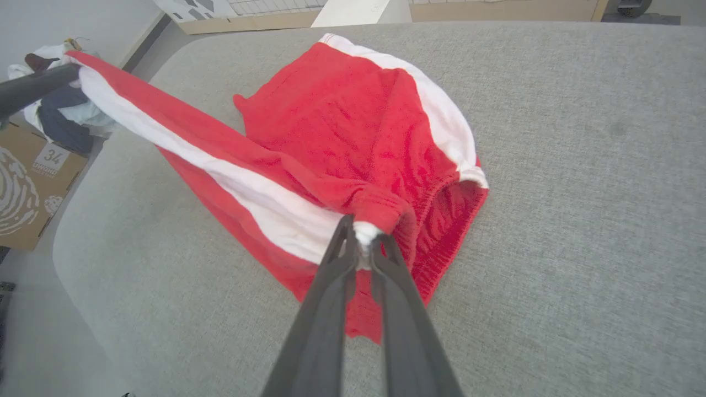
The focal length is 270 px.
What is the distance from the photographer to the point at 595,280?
15.0cm

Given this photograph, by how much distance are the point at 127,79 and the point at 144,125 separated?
0.167 ft

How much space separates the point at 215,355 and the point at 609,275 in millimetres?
288

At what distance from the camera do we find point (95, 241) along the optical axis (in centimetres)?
37.5

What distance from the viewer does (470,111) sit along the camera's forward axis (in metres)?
0.225

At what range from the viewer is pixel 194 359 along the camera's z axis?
23.7cm

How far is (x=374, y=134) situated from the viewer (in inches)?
9.36

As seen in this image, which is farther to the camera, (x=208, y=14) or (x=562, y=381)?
(x=208, y=14)

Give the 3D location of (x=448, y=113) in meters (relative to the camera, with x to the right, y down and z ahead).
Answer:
(0.074, -0.066, 0.213)

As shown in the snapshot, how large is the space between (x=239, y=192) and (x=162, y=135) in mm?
77

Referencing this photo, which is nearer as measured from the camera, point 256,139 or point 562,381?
point 562,381

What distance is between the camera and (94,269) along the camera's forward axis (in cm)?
35.5

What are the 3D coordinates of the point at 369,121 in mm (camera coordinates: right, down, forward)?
(14, -68, 245)

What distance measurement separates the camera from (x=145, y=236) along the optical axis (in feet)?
1.057

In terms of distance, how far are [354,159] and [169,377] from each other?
0.264m

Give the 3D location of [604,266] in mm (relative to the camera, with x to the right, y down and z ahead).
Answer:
(142, 39, 151)

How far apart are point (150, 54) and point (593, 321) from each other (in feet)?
7.501

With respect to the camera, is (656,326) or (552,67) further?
(552,67)

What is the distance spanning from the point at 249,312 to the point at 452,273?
167 millimetres

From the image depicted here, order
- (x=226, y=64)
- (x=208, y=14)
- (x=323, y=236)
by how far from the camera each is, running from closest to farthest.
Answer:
(x=323, y=236) < (x=226, y=64) < (x=208, y=14)

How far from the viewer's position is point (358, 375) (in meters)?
0.178

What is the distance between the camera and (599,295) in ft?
0.481

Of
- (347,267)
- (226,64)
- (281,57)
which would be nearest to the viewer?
(347,267)
